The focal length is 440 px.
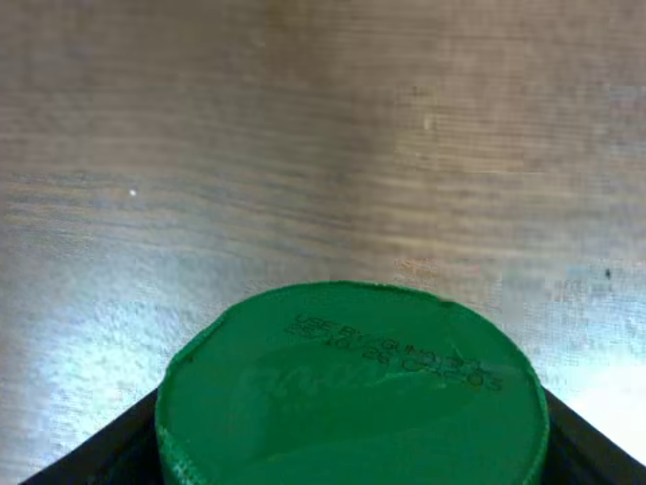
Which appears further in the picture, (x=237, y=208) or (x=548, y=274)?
(x=237, y=208)

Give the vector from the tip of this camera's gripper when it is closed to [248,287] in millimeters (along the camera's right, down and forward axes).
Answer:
(-35, -16, 86)

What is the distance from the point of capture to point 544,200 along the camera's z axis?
144 mm

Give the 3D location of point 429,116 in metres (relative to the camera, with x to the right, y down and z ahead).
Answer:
(0.037, -0.043, 0.147)

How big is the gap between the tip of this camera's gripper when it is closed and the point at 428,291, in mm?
78

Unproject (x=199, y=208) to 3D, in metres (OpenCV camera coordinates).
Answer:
(-0.049, -0.014, 0.178)

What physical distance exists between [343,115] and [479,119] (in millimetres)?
46

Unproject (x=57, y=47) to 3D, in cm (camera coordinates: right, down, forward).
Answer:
(-10.4, -7.7, 17.6)

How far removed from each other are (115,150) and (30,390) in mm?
138

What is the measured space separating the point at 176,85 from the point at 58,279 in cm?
10.8

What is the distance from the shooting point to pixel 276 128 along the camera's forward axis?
162 millimetres

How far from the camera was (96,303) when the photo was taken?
20.4 centimetres

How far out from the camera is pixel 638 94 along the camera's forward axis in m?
0.13

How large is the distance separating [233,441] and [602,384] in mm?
150

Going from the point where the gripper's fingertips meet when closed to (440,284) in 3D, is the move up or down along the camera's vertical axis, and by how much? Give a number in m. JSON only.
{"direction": "up", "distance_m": 0.019}

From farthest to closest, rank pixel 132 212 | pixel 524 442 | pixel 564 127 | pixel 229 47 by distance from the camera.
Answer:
pixel 132 212, pixel 229 47, pixel 564 127, pixel 524 442

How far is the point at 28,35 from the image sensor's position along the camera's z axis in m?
0.18

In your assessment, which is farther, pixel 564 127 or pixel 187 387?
pixel 564 127

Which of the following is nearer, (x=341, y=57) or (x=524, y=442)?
(x=524, y=442)

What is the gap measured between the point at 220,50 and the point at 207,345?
0.404ft

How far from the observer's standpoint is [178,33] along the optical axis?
0.531 feet

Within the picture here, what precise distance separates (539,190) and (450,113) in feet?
0.13

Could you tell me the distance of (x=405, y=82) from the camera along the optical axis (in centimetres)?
14.6

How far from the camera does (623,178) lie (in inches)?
5.34

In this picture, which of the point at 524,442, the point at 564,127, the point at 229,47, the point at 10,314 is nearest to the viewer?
the point at 524,442

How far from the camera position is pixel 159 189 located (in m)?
0.18

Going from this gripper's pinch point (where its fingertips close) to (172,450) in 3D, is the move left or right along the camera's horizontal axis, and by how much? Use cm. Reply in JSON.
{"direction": "left", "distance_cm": 2.6}
